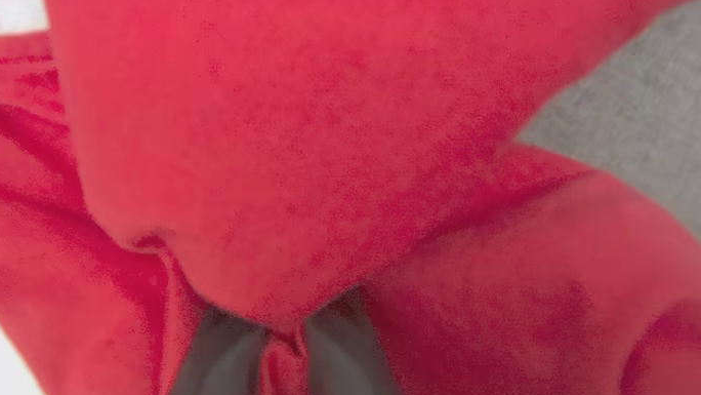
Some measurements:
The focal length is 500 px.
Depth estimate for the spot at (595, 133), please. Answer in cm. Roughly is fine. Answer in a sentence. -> Measured from the camera, the spot at (595, 133) is 13 centimeters away.
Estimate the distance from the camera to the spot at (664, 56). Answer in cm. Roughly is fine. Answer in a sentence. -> The distance between the camera and the spot at (664, 56) comes out to 14 centimeters.
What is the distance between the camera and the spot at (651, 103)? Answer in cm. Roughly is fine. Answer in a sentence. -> The distance between the camera and the spot at (651, 103) comes out to 13 centimeters.
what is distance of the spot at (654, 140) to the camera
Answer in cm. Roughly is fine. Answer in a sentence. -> The distance between the lens and the spot at (654, 140) is 13 centimeters.
